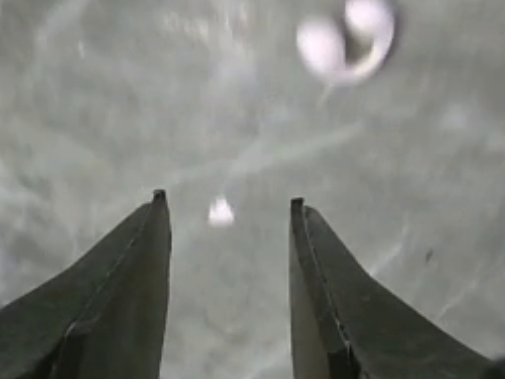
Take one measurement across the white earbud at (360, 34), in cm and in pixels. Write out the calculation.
True size ≈ 2.9 cm
Edges: (306, 66), (395, 14)
Apparent size = √((395 − 306)² + (66 − 14)²) = 103 px
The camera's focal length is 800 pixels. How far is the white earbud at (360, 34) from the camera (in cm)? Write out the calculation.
Depth = focal length × true size / apparent size = 800 × 2.9 / 103 = 22.5 cm
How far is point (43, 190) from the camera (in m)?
0.274
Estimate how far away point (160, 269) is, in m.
0.128
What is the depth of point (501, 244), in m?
0.237
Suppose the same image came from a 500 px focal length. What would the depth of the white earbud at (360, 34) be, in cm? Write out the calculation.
Depth = focal length × true size / apparent size = 500 × 2.9 / 103 = 14.1 cm
